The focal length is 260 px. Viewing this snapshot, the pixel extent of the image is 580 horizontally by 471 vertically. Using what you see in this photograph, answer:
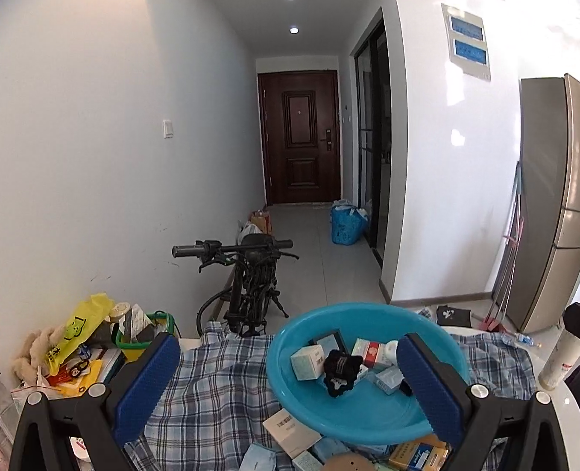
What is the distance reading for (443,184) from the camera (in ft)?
4.685

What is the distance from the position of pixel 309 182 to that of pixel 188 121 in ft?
9.681

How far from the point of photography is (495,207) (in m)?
1.433

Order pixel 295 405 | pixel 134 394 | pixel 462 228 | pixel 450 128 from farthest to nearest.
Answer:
pixel 462 228
pixel 450 128
pixel 295 405
pixel 134 394

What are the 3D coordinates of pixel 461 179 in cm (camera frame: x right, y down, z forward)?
(108.8, -38.4, 139.8)

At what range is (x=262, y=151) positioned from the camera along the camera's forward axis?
13.227 ft

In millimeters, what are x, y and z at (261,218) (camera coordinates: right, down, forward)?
(-320, -195, 2965)

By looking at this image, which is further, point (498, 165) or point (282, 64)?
point (282, 64)

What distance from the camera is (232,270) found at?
7.477 ft

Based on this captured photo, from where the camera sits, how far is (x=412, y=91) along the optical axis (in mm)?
1231

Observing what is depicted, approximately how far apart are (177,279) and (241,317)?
21.50 inches

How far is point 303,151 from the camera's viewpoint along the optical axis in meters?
4.010

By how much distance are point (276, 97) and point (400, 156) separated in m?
2.896

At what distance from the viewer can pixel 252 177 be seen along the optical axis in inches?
129.38

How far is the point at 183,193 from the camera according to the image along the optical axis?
4.524 ft

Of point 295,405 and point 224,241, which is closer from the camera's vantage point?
point 295,405

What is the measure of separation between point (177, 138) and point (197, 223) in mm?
551

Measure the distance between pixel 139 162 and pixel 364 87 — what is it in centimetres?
249.9

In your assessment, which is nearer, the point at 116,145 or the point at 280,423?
the point at 280,423

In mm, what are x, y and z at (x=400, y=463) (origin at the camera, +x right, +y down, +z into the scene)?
(168, 333, 253)

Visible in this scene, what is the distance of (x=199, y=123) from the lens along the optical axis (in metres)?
1.565

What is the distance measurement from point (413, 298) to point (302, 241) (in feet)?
4.856

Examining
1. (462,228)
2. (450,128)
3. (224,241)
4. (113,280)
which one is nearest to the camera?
(113,280)
